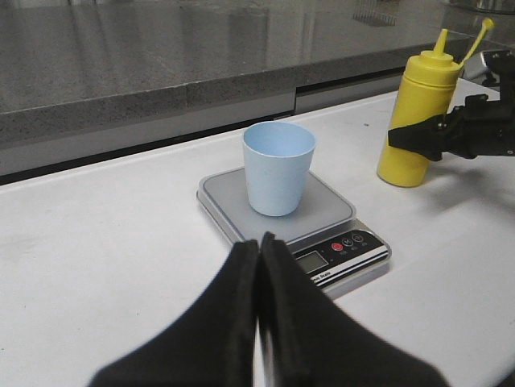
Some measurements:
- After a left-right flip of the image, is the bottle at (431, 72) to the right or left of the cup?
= left
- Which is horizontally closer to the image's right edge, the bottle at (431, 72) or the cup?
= the bottle
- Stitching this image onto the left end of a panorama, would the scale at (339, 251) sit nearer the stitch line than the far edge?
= yes
